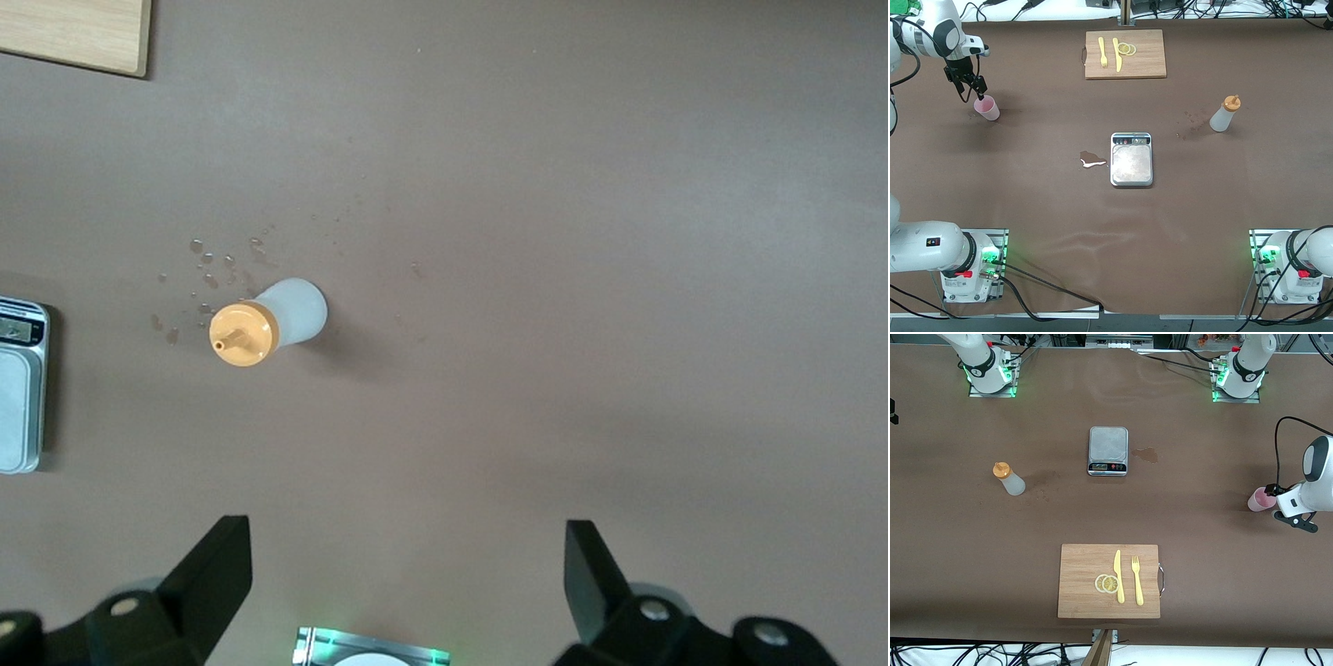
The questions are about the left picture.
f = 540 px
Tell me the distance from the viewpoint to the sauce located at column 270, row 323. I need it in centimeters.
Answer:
About 44.8 centimeters.
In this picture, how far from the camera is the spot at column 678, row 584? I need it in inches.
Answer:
Around 25.8 inches.
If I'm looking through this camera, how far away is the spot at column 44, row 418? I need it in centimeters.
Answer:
The depth is 63.4 centimeters.
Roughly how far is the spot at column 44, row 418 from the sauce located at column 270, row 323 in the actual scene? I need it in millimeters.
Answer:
roughly 396 millimeters
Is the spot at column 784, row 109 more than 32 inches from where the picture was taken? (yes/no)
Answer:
No.
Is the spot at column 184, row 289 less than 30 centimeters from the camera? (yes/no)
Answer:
No.
